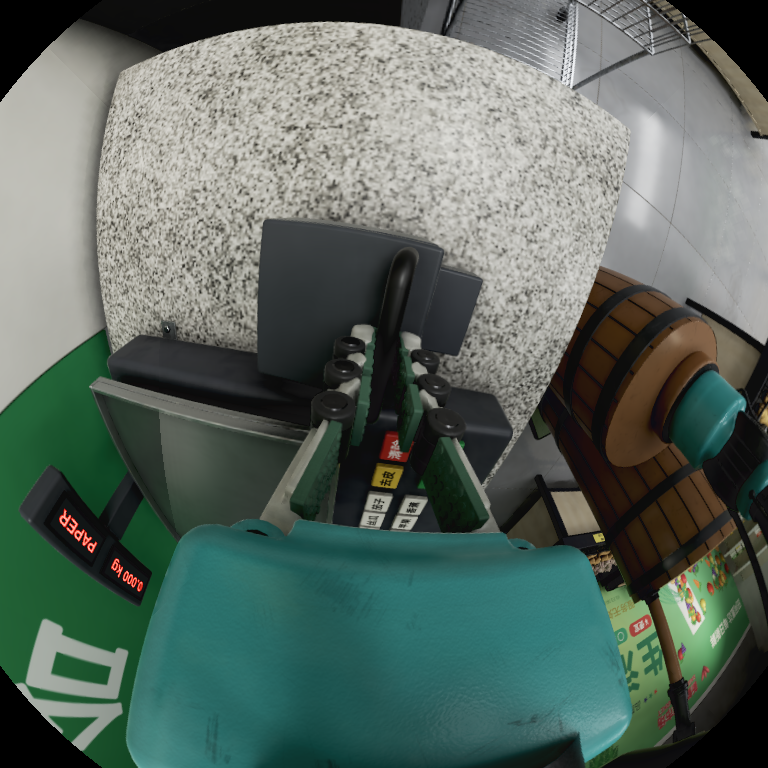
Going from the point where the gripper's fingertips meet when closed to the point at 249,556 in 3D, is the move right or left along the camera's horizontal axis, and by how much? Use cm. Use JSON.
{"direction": "left", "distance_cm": 2.0}

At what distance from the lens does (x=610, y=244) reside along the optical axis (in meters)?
0.843

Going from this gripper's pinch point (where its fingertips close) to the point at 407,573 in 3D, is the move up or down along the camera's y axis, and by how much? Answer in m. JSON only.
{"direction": "down", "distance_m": 0.041}

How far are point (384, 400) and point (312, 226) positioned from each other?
0.131 m

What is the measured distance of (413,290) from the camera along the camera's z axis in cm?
16.8

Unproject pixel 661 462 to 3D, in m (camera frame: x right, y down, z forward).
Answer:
(0.703, 0.199, 0.465)

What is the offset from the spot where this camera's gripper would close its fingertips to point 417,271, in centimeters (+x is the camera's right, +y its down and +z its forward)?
(2.0, -5.5, 1.2)

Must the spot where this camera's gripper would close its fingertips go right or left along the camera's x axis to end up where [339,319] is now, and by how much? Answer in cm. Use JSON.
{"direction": "left", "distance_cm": 2.9}

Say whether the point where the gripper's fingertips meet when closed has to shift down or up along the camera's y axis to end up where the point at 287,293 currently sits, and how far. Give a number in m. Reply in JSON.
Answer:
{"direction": "up", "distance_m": 0.049}

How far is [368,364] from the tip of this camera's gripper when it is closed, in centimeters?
3.0

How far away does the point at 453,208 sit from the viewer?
0.220 metres

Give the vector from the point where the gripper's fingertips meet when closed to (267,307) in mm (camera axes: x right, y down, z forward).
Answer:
(-83, -43, 38)

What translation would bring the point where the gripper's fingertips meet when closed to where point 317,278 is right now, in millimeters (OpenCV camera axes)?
(-43, -56, 23)

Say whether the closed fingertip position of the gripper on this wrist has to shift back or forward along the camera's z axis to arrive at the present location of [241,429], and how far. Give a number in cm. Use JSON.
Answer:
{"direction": "forward", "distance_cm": 4.8}

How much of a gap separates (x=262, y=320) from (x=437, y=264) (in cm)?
12.8

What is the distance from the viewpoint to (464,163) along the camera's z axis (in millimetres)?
196

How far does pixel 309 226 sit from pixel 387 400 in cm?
13.3

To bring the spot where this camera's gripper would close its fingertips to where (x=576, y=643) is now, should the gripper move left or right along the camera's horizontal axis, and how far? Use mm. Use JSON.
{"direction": "right", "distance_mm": 32}

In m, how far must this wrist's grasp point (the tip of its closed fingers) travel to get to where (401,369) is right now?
0.018

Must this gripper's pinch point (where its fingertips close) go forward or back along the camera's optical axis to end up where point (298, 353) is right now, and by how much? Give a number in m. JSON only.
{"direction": "forward", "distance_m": 0.054}
